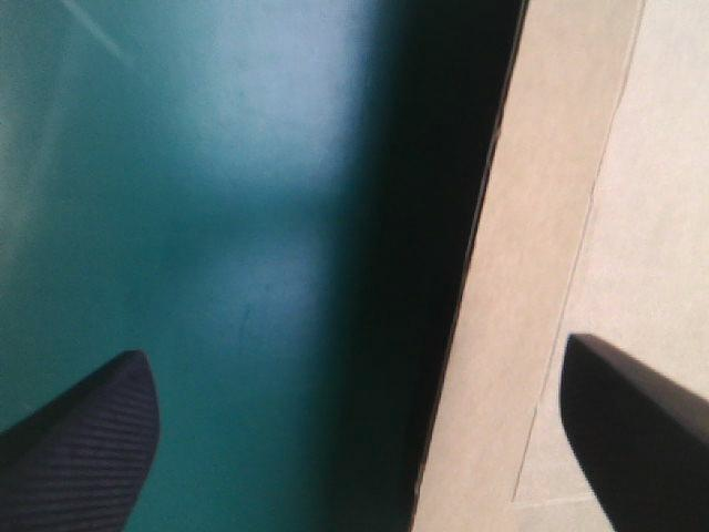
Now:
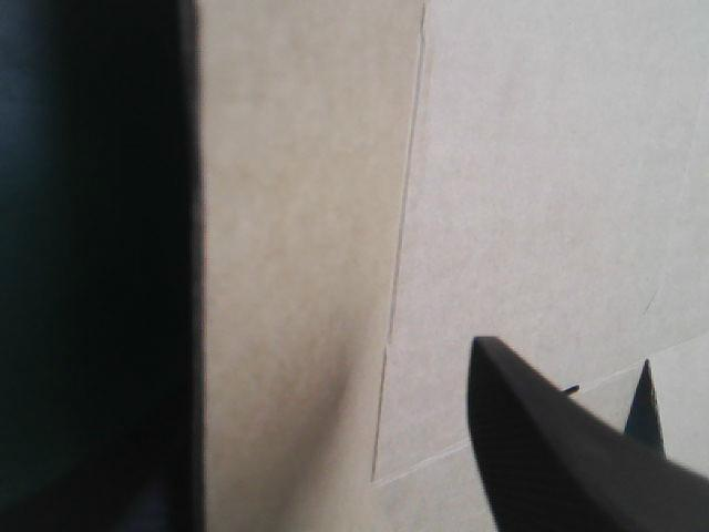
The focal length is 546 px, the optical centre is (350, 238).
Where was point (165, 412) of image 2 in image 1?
on the gripper
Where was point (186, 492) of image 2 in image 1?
on the gripper
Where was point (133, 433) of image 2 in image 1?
on the gripper
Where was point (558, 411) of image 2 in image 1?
on the gripper
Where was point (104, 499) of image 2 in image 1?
on the gripper
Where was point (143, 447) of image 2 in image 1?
on the gripper
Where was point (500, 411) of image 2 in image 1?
on the gripper
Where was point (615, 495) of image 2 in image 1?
on the gripper
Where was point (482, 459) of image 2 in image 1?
on the gripper
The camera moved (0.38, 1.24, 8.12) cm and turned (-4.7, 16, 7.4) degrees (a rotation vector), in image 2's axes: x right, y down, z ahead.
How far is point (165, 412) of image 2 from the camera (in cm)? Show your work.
In image 1: it moves with the camera, so can't triangulate
Depth ≈ 8.9 cm
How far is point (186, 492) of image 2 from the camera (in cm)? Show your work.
In image 1: it moves with the camera, so can't triangulate
Depth ≈ 8.2 cm
